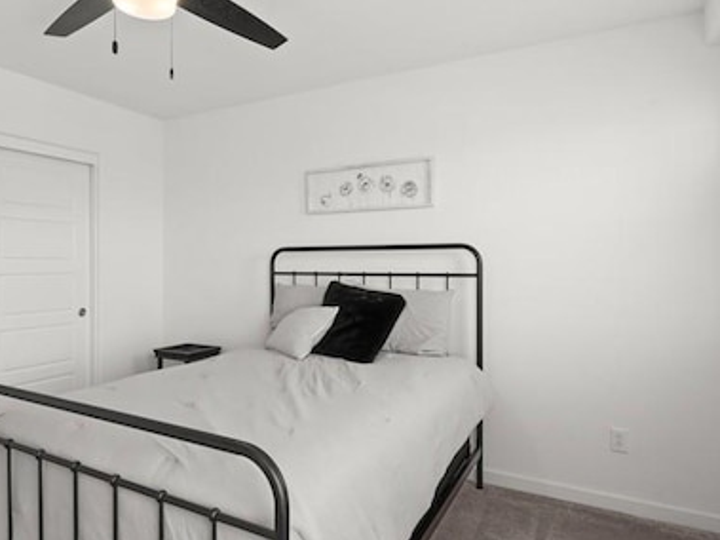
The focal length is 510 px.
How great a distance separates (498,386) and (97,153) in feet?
10.6

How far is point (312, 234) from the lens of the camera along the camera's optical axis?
3.58m

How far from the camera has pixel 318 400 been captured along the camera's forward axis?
6.66ft

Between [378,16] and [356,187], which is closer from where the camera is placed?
[378,16]

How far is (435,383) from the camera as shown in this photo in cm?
237

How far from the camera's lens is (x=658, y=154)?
2710mm

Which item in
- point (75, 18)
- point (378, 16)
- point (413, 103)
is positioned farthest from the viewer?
point (413, 103)

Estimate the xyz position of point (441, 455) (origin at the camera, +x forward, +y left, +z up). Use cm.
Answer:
(203, -30, -72)

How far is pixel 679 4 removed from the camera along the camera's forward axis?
8.43ft

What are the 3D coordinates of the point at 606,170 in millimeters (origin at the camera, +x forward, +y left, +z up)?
(2808, -1265, 520)

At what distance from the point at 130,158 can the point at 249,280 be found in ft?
4.60

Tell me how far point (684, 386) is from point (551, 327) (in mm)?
643

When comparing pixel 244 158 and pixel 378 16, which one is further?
pixel 244 158

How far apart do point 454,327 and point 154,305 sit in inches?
99.3

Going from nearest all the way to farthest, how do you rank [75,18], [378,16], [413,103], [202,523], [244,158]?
1. [202,523]
2. [75,18]
3. [378,16]
4. [413,103]
5. [244,158]

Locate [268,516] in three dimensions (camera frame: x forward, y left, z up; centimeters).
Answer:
(117, 22, -57)

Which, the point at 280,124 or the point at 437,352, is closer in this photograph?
the point at 437,352

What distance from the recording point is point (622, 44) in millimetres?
2780

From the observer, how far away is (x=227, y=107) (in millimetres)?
3896

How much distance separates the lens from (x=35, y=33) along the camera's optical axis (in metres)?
2.57

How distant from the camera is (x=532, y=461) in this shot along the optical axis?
9.74ft

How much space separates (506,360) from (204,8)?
92.6 inches

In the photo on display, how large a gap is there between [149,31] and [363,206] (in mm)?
1613
